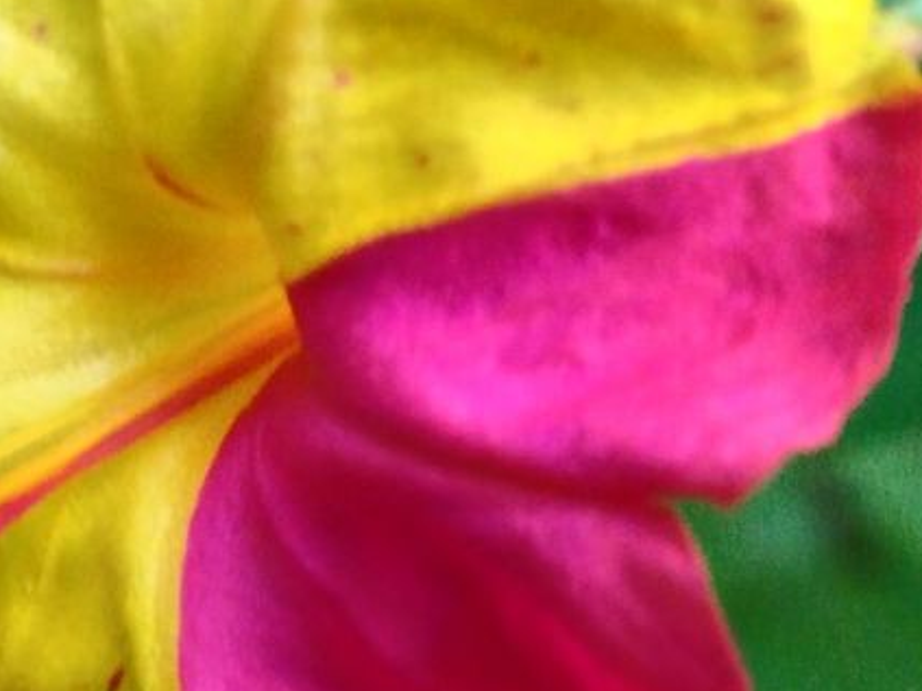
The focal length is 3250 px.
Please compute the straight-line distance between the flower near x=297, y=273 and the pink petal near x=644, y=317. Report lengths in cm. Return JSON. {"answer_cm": 0.9}
